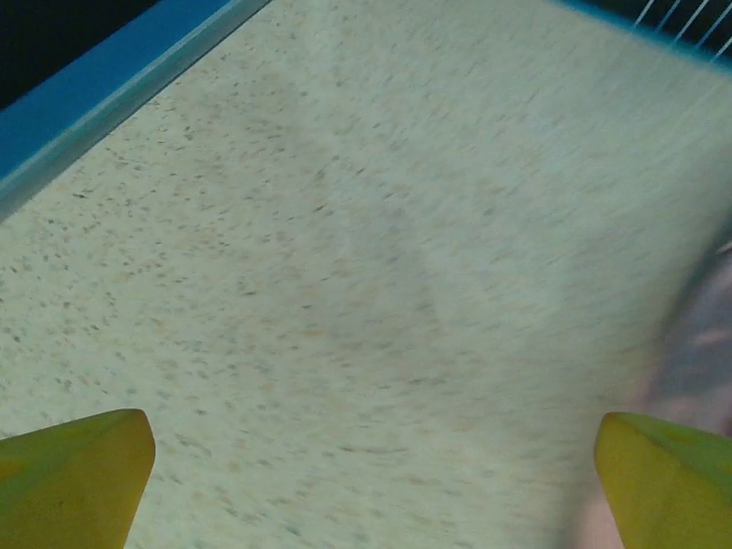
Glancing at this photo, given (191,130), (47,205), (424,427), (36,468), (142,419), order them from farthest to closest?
(191,130) > (47,205) > (424,427) > (142,419) > (36,468)

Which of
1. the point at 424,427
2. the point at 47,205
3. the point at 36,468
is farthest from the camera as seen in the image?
the point at 47,205

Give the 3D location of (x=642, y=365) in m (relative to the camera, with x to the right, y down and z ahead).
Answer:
(0.144, 0.048, 0.230)

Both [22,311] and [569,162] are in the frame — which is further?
[569,162]

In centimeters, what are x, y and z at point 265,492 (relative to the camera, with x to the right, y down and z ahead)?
(-4.2, 9.2, 18.6)

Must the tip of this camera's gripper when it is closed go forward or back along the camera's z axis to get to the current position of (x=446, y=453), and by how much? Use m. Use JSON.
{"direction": "forward", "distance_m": 0.107}

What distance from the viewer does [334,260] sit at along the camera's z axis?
24.2cm

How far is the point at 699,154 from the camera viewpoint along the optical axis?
0.312 metres

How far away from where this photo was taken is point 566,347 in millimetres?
231

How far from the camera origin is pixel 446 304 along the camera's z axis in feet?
0.771

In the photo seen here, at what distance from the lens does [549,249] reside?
0.259 meters

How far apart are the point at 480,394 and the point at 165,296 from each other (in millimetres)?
163

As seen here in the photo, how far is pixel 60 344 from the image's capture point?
0.678 ft

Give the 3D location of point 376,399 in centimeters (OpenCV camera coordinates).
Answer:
(0.5, 5.9, 20.8)

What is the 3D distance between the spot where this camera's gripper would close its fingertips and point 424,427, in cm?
12.0

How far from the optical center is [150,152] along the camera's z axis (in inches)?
10.41

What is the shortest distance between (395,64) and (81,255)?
241 millimetres

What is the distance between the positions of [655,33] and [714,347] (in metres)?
0.313

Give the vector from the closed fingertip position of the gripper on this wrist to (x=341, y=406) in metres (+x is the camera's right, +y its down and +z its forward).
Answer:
(-0.013, 0.027, 0.113)

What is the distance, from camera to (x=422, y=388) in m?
0.213

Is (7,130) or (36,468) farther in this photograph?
(7,130)

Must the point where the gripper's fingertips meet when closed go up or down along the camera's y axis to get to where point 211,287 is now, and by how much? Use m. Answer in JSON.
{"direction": "up", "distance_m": 0.027}

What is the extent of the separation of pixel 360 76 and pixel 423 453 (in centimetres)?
25.1

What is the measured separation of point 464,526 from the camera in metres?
0.187

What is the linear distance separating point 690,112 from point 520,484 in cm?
31.1

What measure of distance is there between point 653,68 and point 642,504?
1.287 ft

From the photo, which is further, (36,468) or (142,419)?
(142,419)
